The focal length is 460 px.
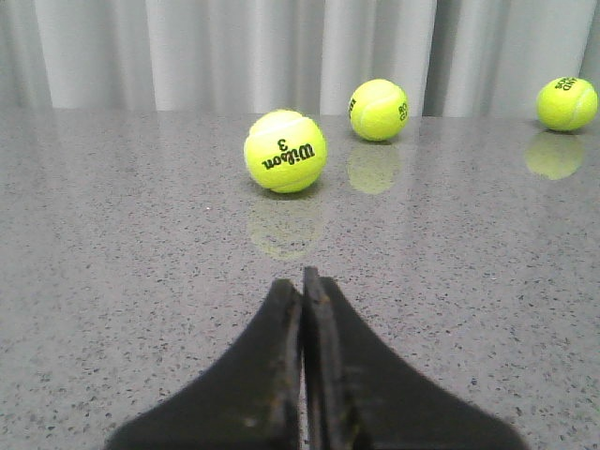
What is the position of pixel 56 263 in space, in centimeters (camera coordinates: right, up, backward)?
(-14.8, -3.6, -28.1)

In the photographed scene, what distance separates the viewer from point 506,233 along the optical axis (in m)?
0.327

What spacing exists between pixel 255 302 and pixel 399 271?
0.298ft

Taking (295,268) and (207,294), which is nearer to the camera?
(207,294)

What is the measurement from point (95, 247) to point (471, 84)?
0.535 metres

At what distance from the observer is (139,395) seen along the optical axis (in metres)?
0.192

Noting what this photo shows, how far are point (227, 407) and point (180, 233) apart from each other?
0.870 feet

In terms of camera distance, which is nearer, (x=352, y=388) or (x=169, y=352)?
(x=352, y=388)

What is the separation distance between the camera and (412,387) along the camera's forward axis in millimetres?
70

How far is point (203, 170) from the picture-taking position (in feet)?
1.424

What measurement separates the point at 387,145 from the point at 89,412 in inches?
15.87

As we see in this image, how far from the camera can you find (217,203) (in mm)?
365

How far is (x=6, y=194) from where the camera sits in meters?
0.375

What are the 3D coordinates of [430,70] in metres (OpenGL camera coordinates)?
(0.182, 0.187, -0.646)

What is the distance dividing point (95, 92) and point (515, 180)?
1.802ft

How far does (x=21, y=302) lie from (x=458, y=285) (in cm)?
24.1

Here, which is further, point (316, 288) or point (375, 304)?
point (375, 304)

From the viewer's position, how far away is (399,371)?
0.248ft

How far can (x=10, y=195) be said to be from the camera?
0.373 metres

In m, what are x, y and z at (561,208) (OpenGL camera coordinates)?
(0.206, -0.003, -0.366)

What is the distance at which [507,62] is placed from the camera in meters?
0.634

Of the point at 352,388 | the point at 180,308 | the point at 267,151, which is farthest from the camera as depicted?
the point at 267,151

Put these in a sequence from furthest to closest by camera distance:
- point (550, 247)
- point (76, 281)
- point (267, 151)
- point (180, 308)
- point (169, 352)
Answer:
point (267, 151), point (550, 247), point (76, 281), point (180, 308), point (169, 352)
